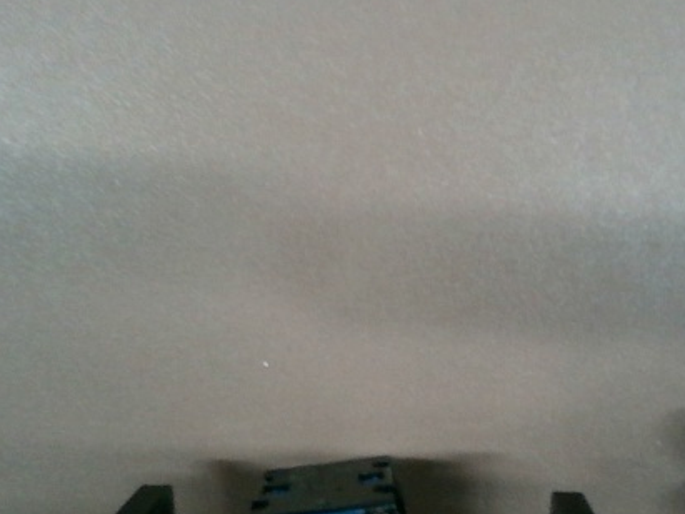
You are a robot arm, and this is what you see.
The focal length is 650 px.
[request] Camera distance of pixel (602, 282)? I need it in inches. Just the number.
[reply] 6.2
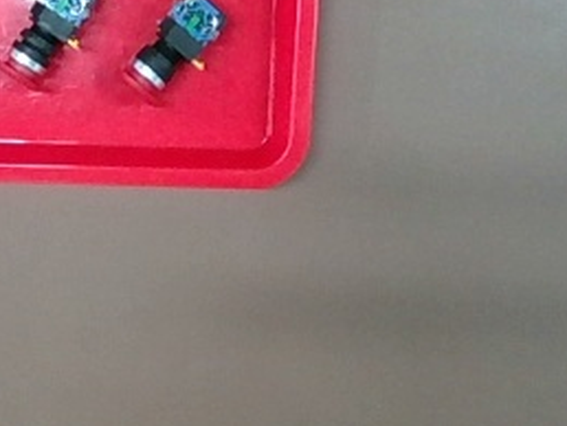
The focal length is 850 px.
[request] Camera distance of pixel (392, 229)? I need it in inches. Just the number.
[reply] 25.4
